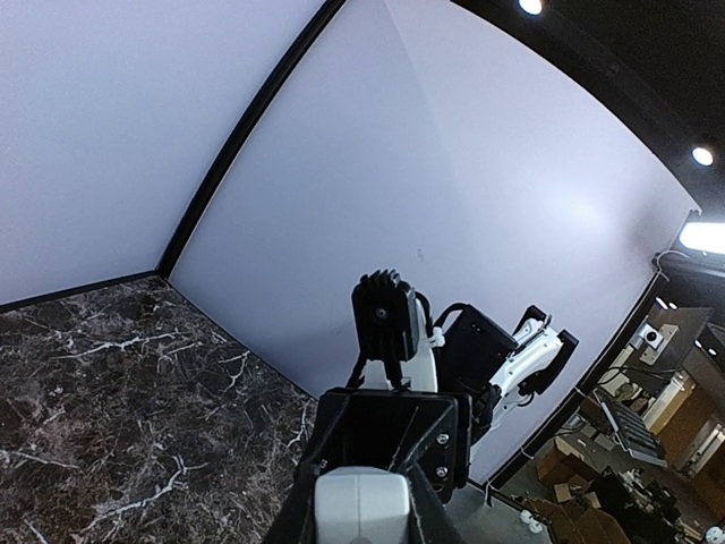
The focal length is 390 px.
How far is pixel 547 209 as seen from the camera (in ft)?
2.527

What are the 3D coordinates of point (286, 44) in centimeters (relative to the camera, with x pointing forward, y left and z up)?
(78.1, 15.4, 52.6)

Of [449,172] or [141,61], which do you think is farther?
[449,172]

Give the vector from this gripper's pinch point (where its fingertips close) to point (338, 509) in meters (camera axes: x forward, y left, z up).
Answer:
(-0.025, 0.005, 0.007)

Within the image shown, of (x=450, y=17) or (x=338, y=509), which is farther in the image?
(x=450, y=17)

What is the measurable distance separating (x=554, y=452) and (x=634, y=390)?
304.3cm

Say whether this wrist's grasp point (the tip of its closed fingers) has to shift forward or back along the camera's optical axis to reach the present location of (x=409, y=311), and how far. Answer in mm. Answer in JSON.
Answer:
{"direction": "forward", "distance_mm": 135}

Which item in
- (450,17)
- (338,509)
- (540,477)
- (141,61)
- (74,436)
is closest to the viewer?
(338,509)

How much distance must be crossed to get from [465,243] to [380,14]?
0.574 m

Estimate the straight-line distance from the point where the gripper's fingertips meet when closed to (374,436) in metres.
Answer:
0.153

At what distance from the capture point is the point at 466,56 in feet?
2.480

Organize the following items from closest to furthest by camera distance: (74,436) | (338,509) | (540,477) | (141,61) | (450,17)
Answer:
(338,509), (74,436), (141,61), (450,17), (540,477)

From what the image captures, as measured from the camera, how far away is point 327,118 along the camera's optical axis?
32.65 inches

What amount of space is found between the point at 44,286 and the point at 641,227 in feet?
4.075

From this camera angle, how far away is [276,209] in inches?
34.45

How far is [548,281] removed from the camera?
0.788 meters

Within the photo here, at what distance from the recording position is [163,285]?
2.758ft

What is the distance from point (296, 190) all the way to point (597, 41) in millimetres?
2420

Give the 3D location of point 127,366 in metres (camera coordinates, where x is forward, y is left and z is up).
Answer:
(0.550, 0.368, -0.152)

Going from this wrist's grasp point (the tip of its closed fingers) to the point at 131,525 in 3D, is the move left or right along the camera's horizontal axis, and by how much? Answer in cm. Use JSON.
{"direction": "left", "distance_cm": 25.5}

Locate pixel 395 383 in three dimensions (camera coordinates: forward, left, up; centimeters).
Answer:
(25.2, -2.9, -7.4)

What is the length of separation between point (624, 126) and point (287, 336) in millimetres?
951

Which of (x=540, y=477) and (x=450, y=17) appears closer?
(x=450, y=17)

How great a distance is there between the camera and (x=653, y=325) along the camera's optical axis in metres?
0.751

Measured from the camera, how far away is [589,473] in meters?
2.900

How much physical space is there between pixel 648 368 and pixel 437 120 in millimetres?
752

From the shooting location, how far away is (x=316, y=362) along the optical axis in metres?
0.903
